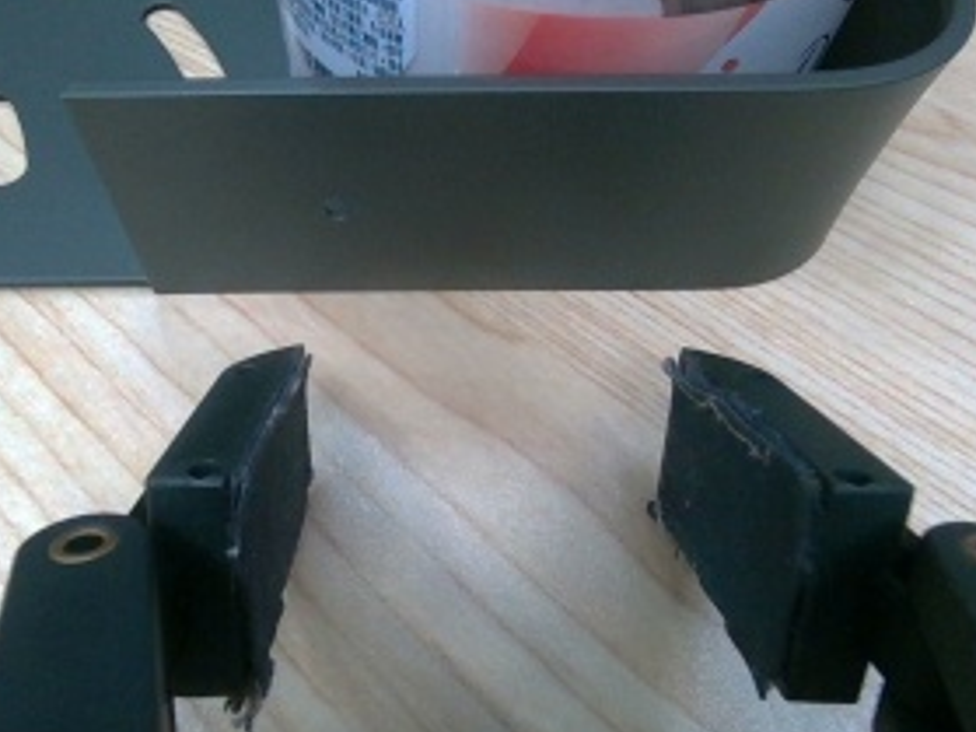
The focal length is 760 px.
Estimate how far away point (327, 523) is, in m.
0.107
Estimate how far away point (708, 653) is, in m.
0.098
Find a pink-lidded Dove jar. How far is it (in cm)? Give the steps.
Location: (383, 15)
Opposite edges: (285, 17), (844, 17)
Apparent size = 844 - 285 = 559 px
Actual size ≈ 7.8 cm
Distance = focal length × actual size / apparent size = 760 × 7.8 / 559 = 10.6 cm
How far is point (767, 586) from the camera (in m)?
0.069
